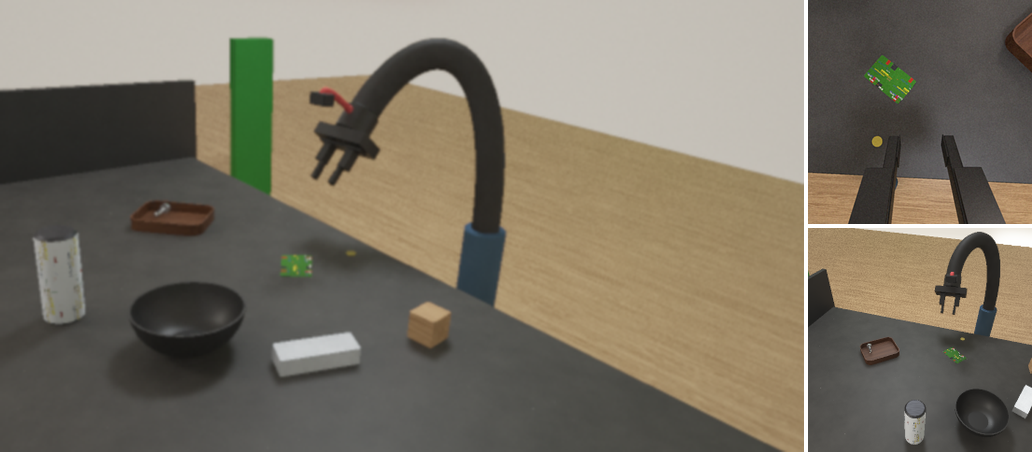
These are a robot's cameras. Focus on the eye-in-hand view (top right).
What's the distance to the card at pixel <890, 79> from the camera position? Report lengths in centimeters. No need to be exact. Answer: 27 centimetres
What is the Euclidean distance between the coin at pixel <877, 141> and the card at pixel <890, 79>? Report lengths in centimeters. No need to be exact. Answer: 12 centimetres
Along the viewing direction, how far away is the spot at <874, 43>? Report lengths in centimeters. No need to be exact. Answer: 28 centimetres
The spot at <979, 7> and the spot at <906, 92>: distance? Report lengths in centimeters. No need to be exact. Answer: 22 centimetres
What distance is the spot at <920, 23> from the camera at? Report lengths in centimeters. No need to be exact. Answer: 29 centimetres
